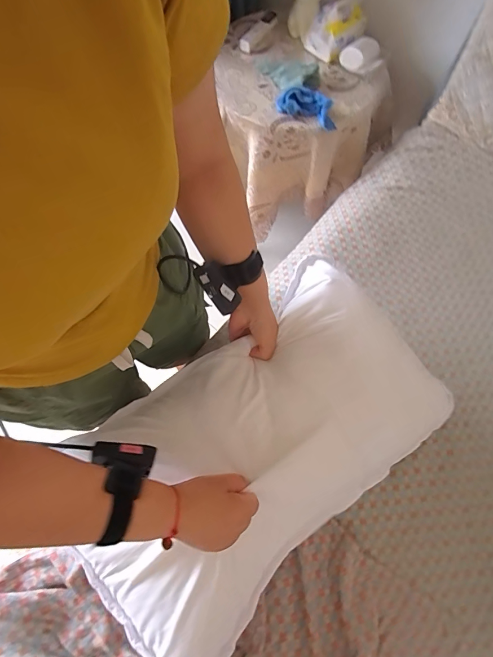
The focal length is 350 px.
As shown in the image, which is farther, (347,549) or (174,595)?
(347,549)

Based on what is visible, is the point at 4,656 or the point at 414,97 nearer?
the point at 4,656

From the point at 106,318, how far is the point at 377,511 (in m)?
0.579

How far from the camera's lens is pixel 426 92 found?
0.860 meters

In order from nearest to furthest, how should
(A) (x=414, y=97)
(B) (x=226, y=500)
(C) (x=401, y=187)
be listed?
(B) (x=226, y=500) < (C) (x=401, y=187) < (A) (x=414, y=97)

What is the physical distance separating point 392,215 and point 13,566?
996 mm

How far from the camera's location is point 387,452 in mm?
524

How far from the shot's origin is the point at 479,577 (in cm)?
60.2

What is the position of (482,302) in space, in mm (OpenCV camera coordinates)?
(519, -58, 776)

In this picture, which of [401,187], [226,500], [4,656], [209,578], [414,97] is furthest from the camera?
[414,97]

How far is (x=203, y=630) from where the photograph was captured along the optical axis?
453mm

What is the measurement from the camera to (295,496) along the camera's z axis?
0.497 meters

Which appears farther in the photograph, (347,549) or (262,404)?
(347,549)

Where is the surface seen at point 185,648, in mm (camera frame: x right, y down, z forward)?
(-78, 409, 449)

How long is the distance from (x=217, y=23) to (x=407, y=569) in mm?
795

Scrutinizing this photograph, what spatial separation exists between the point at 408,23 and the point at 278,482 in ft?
3.482

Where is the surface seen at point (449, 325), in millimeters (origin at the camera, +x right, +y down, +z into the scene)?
(432, -5, 750)

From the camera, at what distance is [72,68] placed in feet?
0.578

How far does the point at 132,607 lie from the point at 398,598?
1.418ft

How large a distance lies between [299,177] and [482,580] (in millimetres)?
987

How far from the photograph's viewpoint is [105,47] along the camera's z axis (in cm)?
18.2

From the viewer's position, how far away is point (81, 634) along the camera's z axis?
54.6cm

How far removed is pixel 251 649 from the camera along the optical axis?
545 millimetres
